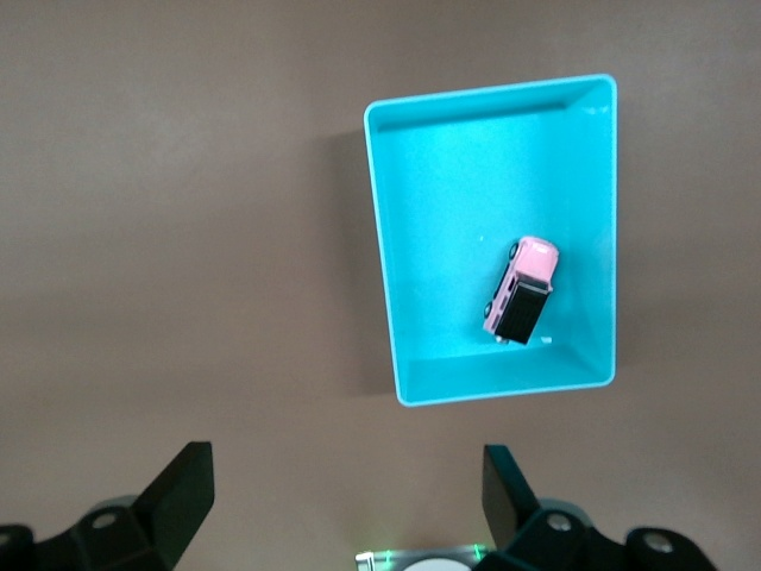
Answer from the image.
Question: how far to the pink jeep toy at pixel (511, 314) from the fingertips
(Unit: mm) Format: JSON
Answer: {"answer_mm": 349}

